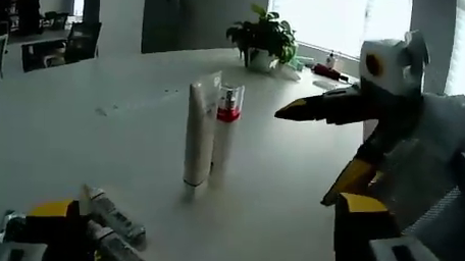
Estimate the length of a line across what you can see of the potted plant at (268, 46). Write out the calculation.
Real size ~ 33.4 cm
Edges: (243, 21), (286, 64)
Size in the image = sqrt((286 - 243)**2 + (64 - 21)**2) = 61 px
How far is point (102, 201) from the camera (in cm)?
23.5
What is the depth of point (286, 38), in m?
1.078
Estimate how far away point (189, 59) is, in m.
1.192
